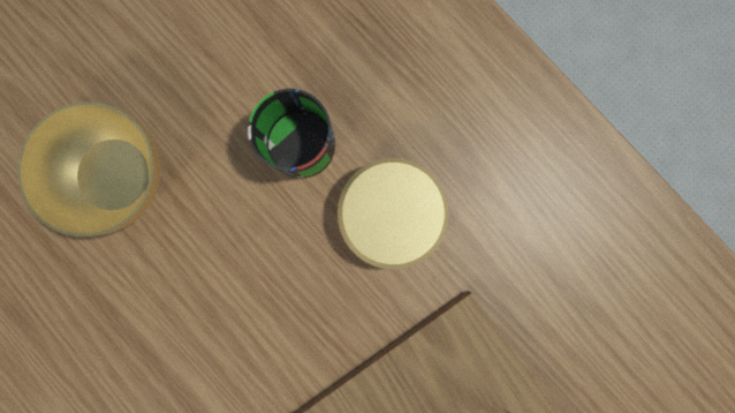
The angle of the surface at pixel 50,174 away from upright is 31°.
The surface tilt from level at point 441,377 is 0°.
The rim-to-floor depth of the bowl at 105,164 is 0.039 m.
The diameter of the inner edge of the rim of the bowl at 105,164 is 0.096 m.
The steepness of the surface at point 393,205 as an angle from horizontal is 0°.
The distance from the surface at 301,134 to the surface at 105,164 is 0.163 m.
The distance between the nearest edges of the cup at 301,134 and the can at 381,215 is 0.023 m.
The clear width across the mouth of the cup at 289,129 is 0.055 m.
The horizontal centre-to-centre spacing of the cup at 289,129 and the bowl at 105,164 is 0.156 m.
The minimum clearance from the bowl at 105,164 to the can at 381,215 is 0.139 m.
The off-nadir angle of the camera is 3°.
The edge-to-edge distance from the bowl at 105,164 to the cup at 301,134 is 0.077 m.
